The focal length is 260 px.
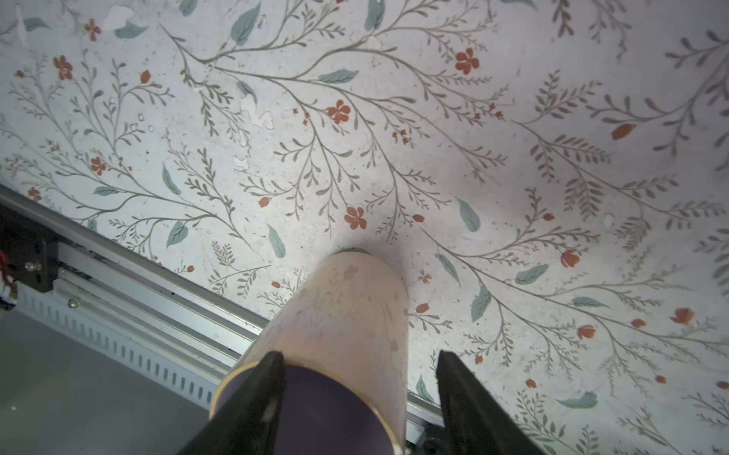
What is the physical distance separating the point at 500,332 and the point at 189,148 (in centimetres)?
28.8

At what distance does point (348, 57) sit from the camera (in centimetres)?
17.4

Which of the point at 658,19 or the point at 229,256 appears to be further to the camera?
the point at 229,256

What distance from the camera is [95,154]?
232mm

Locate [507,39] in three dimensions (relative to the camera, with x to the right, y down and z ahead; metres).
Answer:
(0.089, -0.104, 0.156)

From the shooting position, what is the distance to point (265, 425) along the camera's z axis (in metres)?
0.082

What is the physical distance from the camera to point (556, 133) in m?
0.162

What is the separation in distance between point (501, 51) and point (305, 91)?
0.428ft

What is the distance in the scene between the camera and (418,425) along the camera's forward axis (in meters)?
0.232

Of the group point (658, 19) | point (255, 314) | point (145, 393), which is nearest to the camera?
point (658, 19)

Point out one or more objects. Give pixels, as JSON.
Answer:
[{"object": "pink mug", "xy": [343, 311]}]

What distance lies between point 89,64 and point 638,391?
0.497 metres

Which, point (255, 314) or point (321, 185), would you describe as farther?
point (255, 314)

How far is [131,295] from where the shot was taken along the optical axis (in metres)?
0.263

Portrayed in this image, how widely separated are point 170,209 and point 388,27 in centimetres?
22.9

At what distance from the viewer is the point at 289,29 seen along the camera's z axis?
177mm

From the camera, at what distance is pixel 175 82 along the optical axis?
0.202 metres

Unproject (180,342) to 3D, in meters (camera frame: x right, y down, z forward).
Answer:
(-0.190, 0.119, 0.267)
